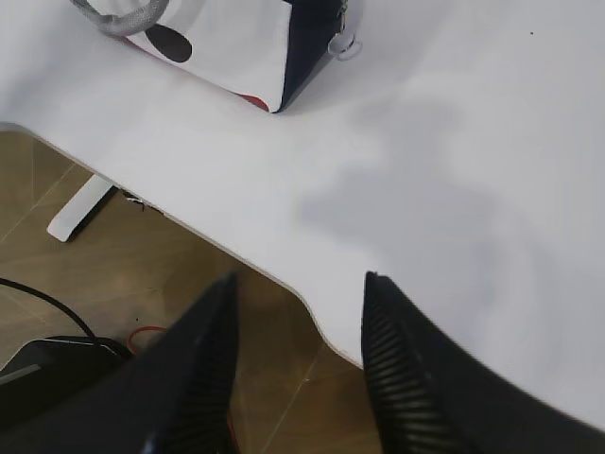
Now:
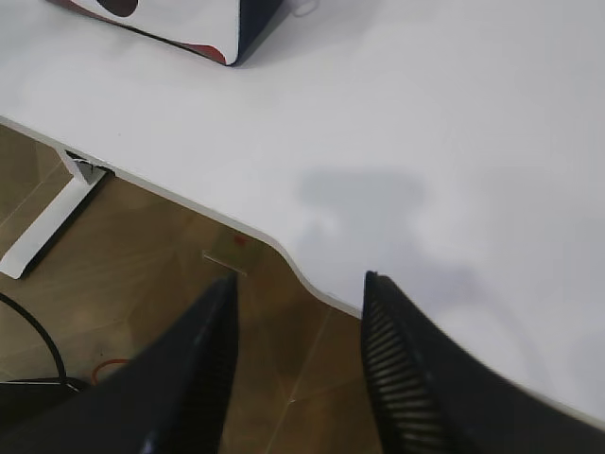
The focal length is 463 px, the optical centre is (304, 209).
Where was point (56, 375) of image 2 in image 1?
[95, 334]
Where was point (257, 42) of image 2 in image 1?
[300, 88]
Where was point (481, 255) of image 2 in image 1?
[486, 325]
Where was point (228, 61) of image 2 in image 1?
[271, 110]
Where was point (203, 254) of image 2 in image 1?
hidden
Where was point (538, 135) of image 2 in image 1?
[559, 205]
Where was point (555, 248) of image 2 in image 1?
[556, 323]
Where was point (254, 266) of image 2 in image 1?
hidden
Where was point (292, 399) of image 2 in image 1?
[306, 378]
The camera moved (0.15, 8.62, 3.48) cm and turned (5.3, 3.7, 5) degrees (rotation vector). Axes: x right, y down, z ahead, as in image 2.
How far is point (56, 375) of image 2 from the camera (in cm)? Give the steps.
In image 1: (95, 334)
Lens distortion: small
Without the rotation = (95, 334) rotated by (-5.3, -3.7, -5) degrees = (65, 407)
Shift in y = 407 - 375 = 32 px
Pixels from centre = 407 - 209 = 198 px
Depth = (focal length * move down - pixels from centre * move ahead) / shift = (463 * 8.62 - 198 * 3.48) / 32 = (3991.06 - 689.04) / 32 = 3302.02 / 32 = 103.2 cm
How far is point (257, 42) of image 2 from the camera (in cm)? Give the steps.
In image 1: (300, 88)
Lens distortion: small
Without the rotation = (300, 88) rotated by (-5.3, -3.7, -5) degrees = (262, 135)
Shift in y = 135 - 42 = 93 px
Pixels from centre = 135 - 209 = -74 px
Depth = (focal length * move down - pixels from centre * move ahead) / shift = (463 * 8.62 - (-74) * 3.48) / 93 = (3991.06 - (-257.52)) / 93 = 4248.58 / 93 = 45.7 cm
